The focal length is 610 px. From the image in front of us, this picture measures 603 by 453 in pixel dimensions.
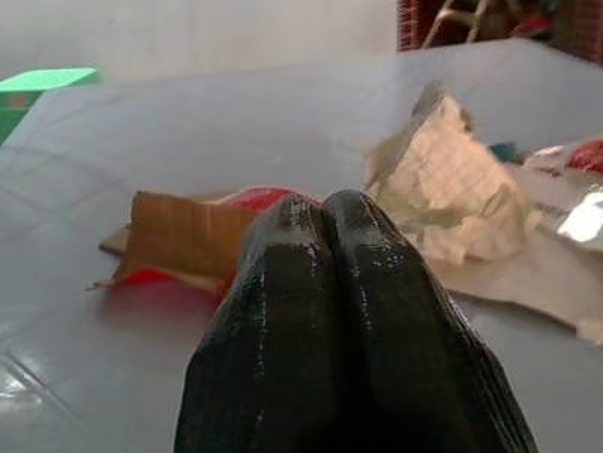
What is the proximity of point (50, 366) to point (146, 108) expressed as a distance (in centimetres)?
54.0

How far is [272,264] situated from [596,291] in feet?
1.014

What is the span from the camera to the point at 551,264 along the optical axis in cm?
35.8

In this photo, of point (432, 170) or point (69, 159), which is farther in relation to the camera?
point (69, 159)

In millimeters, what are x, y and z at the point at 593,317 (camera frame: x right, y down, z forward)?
(144, 44, 314)

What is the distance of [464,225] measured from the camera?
0.369m

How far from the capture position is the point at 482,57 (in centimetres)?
91.5

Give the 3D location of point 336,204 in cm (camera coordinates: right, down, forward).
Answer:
(0.5, -0.3, 9.4)

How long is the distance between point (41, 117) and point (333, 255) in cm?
76.8

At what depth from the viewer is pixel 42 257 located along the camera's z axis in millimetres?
419

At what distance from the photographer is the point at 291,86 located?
84.6cm

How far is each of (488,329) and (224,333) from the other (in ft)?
0.937

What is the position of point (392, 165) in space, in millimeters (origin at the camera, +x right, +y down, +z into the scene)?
(58, -40, 395)

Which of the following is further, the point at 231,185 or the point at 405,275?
the point at 231,185

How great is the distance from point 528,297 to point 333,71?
24.52 inches

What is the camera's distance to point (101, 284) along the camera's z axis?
37.4cm

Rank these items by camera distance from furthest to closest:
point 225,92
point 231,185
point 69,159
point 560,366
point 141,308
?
point 225,92 > point 69,159 > point 231,185 > point 141,308 > point 560,366

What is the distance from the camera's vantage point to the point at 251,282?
7.0 cm

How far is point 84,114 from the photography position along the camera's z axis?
76.9 centimetres

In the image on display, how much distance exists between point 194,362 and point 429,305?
2.6cm

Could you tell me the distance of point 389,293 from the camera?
0.068 meters

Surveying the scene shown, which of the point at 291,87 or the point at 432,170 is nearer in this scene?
the point at 432,170

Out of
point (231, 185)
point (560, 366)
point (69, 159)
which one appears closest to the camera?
point (560, 366)
